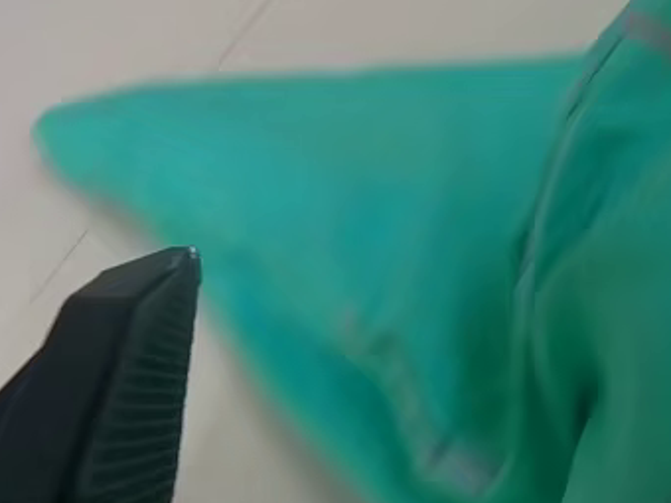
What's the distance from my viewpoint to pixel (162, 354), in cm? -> 8.6 cm.
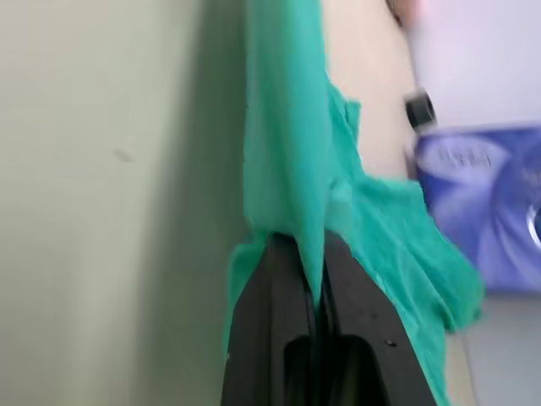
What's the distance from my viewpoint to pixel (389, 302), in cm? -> 6.5 cm.
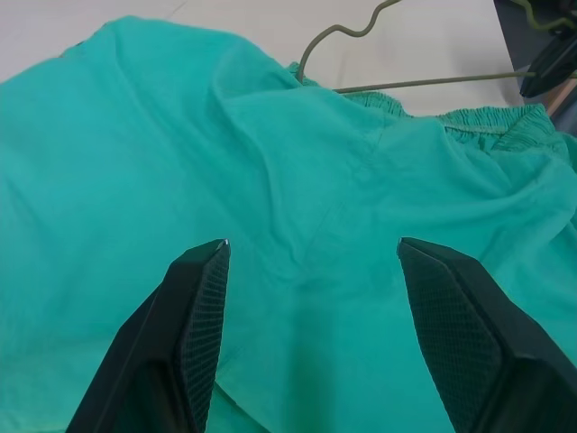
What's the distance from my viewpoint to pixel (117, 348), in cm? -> 6.4 cm.
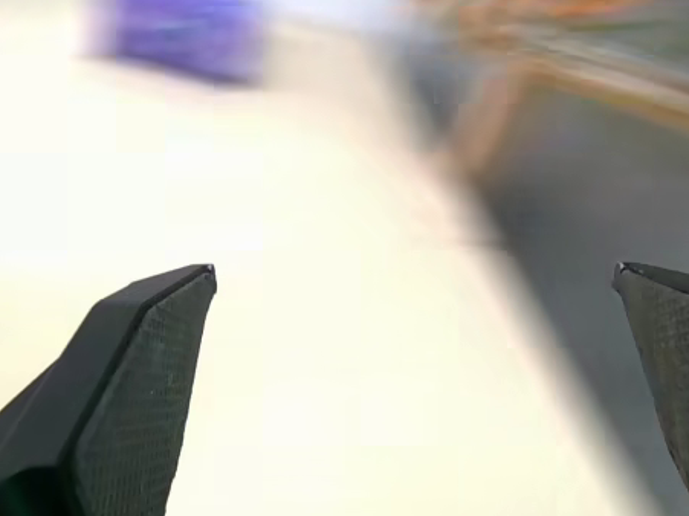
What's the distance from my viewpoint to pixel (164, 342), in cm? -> 8.2 cm.
